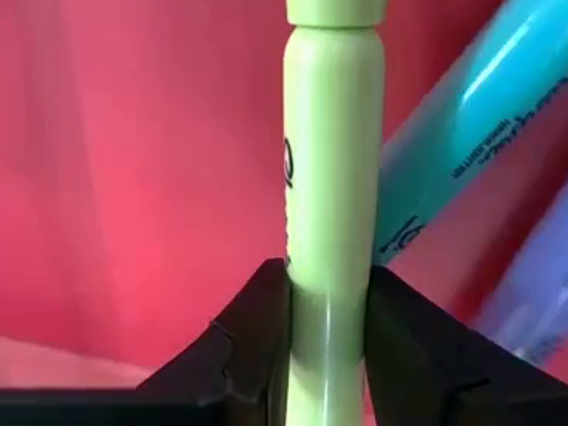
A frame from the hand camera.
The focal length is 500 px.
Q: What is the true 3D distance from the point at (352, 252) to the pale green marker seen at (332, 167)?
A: Looks like 1.5 centimetres.
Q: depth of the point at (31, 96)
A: The camera is 12.2 centimetres from the point at (31, 96).
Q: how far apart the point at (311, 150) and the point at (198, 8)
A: Close to 4.7 centimetres.
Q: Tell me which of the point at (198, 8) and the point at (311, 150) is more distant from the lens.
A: The point at (198, 8), I'd say.
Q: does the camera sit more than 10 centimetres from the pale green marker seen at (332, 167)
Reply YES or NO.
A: NO
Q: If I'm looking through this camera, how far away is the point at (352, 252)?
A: Depth: 8.4 centimetres.
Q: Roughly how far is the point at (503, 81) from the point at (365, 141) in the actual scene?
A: Roughly 2.8 centimetres in a straight line.
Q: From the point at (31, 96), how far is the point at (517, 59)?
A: approx 10.8 centimetres
